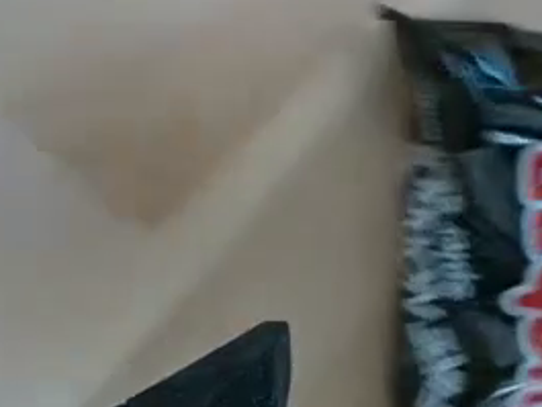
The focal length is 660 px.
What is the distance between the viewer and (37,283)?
0.12 metres

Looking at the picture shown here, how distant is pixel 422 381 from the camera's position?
0.12 meters

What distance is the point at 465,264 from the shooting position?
0.367 feet

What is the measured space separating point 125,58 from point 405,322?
0.07m

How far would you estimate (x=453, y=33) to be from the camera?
11.6 cm

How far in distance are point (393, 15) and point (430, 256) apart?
0.05m

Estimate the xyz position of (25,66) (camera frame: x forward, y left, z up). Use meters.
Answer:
(0.120, 0.039, 0.022)

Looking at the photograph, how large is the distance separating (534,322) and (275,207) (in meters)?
0.05

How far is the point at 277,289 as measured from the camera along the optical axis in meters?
0.13

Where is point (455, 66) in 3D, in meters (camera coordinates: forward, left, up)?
(0.110, -0.031, 0.023)

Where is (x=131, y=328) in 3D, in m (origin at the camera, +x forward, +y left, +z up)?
(0.128, 0.025, -0.023)

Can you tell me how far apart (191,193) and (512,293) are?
6.1cm

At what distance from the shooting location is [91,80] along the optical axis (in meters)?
0.12

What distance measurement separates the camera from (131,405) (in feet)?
0.26

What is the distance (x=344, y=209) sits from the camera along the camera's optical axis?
0.13 meters

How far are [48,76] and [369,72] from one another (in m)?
0.06

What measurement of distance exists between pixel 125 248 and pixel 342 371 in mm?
49

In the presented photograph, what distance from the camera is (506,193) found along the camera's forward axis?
0.11m
